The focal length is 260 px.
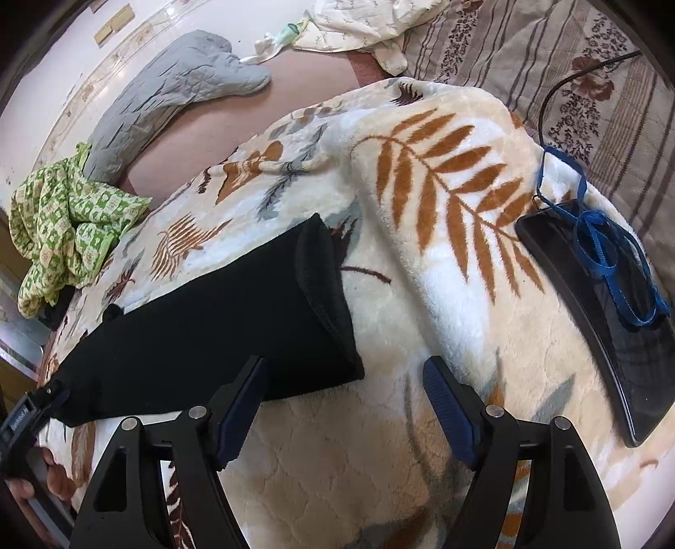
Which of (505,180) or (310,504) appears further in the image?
(505,180)

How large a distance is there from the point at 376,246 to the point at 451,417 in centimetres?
12.3

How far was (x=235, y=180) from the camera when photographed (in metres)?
0.356

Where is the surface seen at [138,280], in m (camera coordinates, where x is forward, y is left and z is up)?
(0.308, 0.315, 0.016)

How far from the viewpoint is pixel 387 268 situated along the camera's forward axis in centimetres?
16.2

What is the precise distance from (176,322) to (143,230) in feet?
1.283

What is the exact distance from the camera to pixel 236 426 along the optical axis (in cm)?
7.5

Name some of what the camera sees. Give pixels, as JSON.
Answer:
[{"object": "green patterned cloth", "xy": [68, 228]}, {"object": "pale crumpled garment", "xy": [371, 25]}, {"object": "black tablet", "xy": [608, 320]}]

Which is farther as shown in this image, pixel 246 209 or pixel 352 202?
pixel 246 209

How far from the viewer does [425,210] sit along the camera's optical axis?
0.134 metres

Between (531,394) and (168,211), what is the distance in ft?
1.876

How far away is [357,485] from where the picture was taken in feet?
0.327

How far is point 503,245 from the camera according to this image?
0.130 metres

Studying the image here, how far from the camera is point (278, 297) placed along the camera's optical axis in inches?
6.20

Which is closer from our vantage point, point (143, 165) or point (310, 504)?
point (310, 504)

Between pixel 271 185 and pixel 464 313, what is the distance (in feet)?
0.907

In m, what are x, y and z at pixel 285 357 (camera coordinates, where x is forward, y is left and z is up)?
(0.137, 0.032, -0.036)

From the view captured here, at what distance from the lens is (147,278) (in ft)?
0.972
